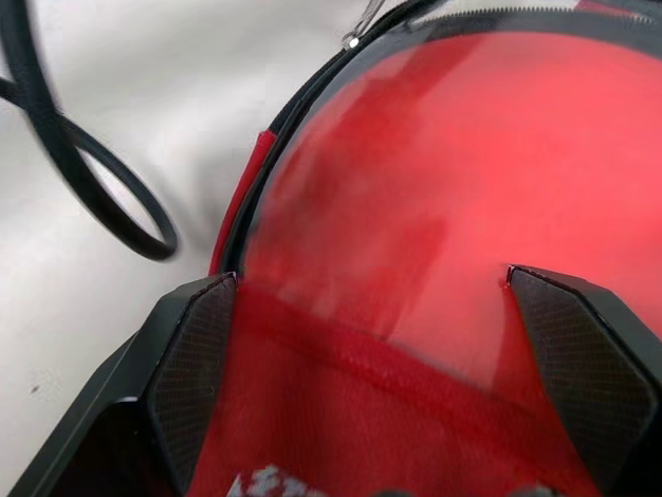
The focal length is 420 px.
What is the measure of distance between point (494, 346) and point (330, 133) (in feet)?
0.233

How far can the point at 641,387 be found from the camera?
60 mm

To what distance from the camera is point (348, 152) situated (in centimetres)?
11.6

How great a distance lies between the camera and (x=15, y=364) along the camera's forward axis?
0.122 m

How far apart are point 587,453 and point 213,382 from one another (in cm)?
7.0

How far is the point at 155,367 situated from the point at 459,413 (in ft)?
0.201

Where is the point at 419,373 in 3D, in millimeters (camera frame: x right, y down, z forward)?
(20, 28, 93)

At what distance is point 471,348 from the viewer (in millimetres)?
96

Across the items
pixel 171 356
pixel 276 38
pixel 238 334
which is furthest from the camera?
pixel 276 38

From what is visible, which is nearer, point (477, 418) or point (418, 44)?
point (477, 418)

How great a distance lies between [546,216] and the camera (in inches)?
4.13

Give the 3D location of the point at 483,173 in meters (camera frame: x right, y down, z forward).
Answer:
(0.041, -0.020, 0.111)

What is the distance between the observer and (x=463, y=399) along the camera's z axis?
9.0 centimetres

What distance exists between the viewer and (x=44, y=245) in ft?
0.456

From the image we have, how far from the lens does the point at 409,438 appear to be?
3.41 inches

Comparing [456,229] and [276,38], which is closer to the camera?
[456,229]

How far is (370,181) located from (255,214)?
32mm

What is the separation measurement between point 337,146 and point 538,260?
0.060 m

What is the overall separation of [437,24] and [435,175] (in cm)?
6.1

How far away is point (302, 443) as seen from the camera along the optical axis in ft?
0.289

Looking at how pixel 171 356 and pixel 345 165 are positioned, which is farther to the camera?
pixel 345 165

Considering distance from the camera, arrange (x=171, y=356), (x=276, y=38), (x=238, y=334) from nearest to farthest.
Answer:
(x=171, y=356)
(x=238, y=334)
(x=276, y=38)

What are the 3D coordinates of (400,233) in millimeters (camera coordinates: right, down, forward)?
(18, -4, 108)
